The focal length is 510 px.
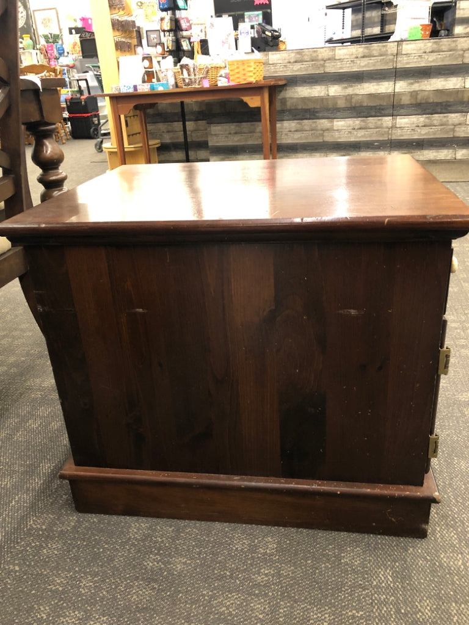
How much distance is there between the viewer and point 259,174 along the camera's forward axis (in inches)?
46.1

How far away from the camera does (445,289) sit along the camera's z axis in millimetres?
794

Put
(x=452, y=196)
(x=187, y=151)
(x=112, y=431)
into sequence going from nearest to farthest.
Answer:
(x=452, y=196) → (x=112, y=431) → (x=187, y=151)

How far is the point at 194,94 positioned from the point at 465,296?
225cm

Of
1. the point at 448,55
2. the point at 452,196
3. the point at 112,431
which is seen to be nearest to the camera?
the point at 452,196

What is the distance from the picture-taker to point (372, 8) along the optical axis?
150 inches

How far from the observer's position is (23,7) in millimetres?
9672

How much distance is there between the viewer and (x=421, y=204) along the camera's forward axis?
2.62ft

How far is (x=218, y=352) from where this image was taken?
2.98 feet

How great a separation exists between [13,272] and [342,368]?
0.91 meters

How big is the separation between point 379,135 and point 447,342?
260 cm

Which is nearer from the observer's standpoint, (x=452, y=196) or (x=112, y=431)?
(x=452, y=196)

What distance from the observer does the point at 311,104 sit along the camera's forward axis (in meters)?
3.83

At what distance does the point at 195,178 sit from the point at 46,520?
80 cm

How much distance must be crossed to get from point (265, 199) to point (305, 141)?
3.27 metres

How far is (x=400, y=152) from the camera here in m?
3.80

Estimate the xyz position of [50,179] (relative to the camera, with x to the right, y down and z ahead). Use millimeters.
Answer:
(-628, -457, 1743)

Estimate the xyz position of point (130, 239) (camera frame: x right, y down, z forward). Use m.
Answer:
(-0.17, -0.12, 0.83)

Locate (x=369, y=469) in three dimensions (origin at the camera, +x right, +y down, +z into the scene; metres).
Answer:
(0.25, 0.29, 0.94)

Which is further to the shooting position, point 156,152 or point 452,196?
point 156,152

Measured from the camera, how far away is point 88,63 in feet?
29.9

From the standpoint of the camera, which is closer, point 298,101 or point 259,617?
point 259,617

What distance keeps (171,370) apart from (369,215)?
1.45 feet
